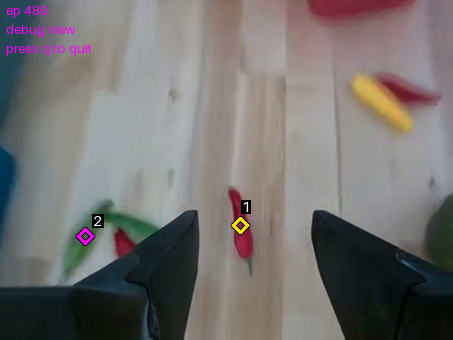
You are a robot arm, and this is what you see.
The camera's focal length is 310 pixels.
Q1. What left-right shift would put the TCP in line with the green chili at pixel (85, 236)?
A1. left by 0.12 meters

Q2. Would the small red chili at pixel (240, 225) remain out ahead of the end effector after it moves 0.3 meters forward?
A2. no

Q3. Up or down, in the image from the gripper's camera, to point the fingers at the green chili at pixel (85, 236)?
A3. down

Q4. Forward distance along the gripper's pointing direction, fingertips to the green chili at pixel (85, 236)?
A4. 0.11 meters

